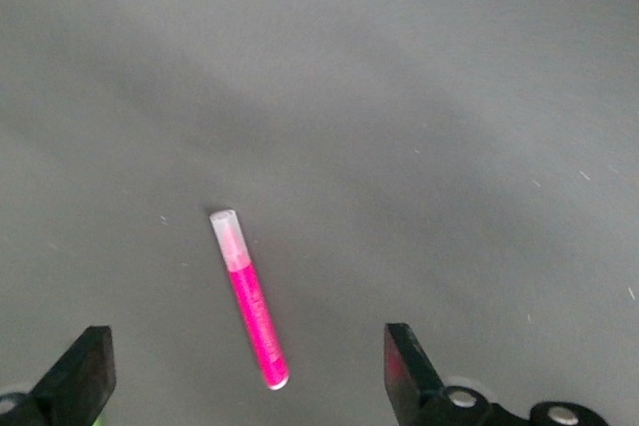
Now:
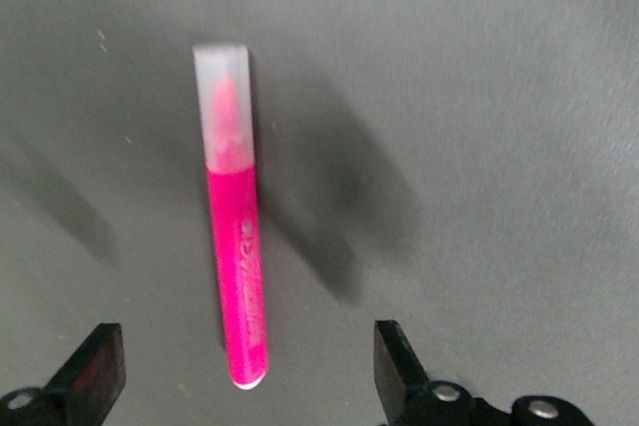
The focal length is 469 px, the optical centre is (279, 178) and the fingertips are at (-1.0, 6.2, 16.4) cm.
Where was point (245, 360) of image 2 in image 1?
[273, 369]
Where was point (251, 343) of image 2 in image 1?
[273, 359]
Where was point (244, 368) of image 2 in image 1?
[274, 374]
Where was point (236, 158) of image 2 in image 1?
[242, 262]
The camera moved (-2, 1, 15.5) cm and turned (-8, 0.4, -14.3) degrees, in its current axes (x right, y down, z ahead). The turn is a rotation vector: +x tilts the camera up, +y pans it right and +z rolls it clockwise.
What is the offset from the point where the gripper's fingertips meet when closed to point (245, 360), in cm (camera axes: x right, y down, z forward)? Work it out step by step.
Match in image 1: (273, 369)
Lens distortion: small
Without the rotation = (273, 369) rotated by (8, -0.4, 14.3) degrees = (233, 290)
Shift in y = 290 − 360 = -70 px
Pixels from centre = 290 − 178 = 112 px
Depth = (focal length × move down − pixels from centre × move ahead) / shift = (469 × 1 − 112 × 15.5) / (-70) = (469 − 1736) / (-70) = -1267 / (-70) = 18.1 cm
Right of the camera = (x − centre x) × depth / focal length = (245 − 279) × 18.1 / 469 = -1.3 cm
Down from the camera = (y − centre y) × depth / focal length = (360 − 178) × 18.1 / 469 = 7.0 cm
From the fingertips = (right, down, depth) − fingertips = (-1.3, 7.0, 18.1) − (-1.0, 6.2, 16.4) = (-0.3, 0.8, 1.7) cm
Between the fingers? no
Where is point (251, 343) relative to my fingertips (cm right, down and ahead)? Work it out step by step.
Match in image 1: (273, 359)
Lens distortion: small
Without the rotation = (273, 359) rotated by (8, -0.4, 14.3) degrees = (235, 281)
Shift in y = 281 − 343 = -62 px
Pixels from centre = 281 − 178 = 103 px
Depth = (focal length × move down − pixels from centre × move ahead) / shift = (469 × 1 − 103 × 15.5) / (-62) = (469 − 1596.5) / (-62) = -1127.5 / (-62) = 18.2 cm
Right of the camera = (x − centre x) × depth / focal length = (251 − 279) × 18.2 / 469 = -1.1 cm
Down from the camera = (y − centre y) × depth / focal length = (343 − 178) × 18.2 / 469 = 6.4 cm
From the fingertips = (right, down, depth) − fingertips = (-1.1, 6.4, 18.2) − (-1.0, 6.2, 16.4) = (-0.1, 0.2, 1.8) cm
Between the fingers? no
